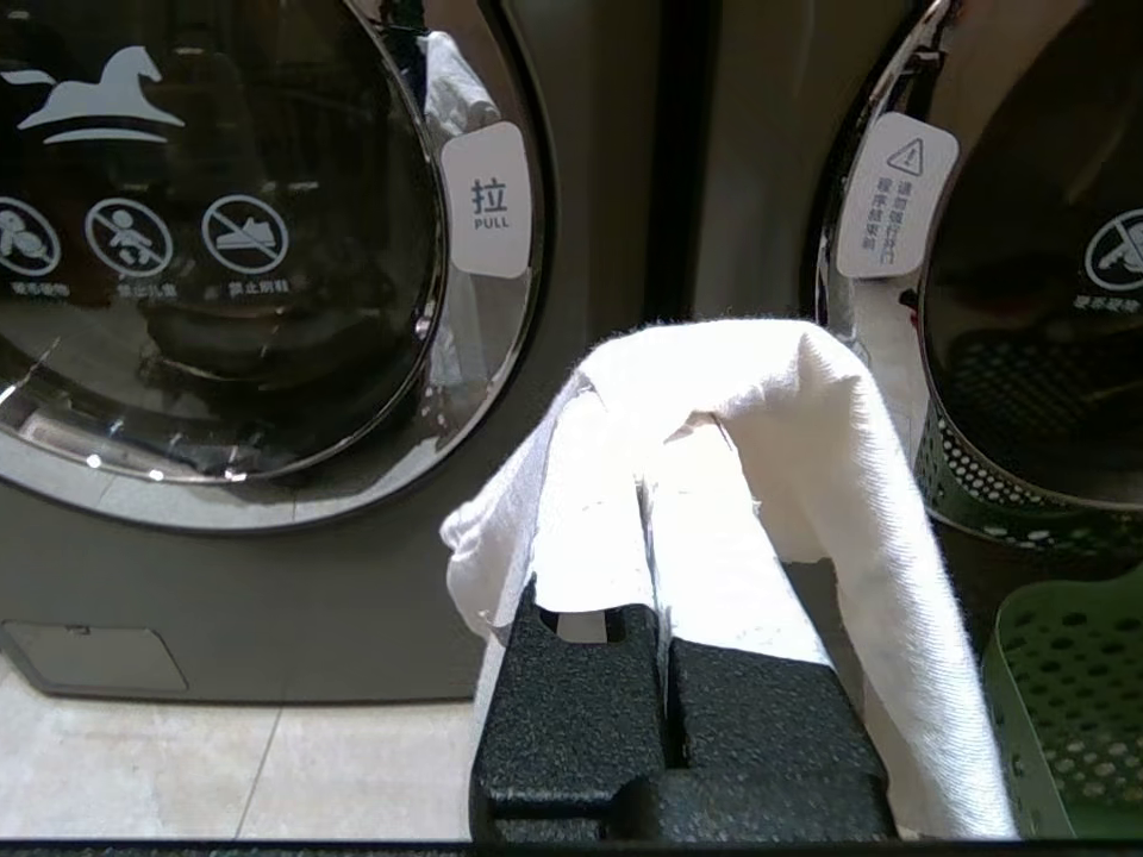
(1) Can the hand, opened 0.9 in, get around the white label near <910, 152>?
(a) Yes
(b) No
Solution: b
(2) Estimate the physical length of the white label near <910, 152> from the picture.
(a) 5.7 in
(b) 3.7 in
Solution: b
